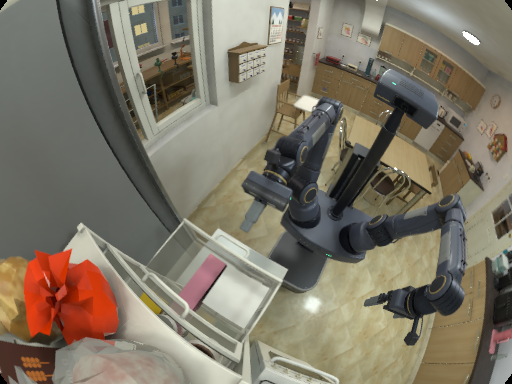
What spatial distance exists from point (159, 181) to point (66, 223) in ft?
0.819

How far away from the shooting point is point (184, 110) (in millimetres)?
1275

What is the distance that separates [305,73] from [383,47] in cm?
177.3

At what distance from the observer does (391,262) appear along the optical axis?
1667 mm

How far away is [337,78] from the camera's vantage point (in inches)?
124.25

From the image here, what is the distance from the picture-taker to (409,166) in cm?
151.5

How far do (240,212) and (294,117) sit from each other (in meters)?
1.301

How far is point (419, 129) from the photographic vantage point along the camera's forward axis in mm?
2752

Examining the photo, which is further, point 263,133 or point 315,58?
point 315,58

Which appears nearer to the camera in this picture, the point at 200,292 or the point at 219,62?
the point at 200,292

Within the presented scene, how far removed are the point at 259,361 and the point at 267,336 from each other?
2.319ft

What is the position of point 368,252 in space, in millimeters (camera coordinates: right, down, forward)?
(1234, 664, 1752)

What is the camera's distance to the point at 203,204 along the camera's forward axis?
202.2 cm

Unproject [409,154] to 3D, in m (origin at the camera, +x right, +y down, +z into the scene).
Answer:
(1.758, -0.429, 1.639)

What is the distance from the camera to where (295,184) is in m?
0.740

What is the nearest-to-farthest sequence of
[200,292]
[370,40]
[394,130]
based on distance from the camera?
[200,292]
[394,130]
[370,40]

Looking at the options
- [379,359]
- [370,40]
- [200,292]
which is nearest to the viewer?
[200,292]

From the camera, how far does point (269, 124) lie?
262.8cm

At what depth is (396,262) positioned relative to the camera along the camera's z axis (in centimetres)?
166.2

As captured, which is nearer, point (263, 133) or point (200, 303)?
point (200, 303)

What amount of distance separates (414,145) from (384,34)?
2.447 m

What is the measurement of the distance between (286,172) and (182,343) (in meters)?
0.380

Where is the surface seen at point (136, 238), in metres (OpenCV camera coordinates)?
(-0.318, 0.124, 0.424)
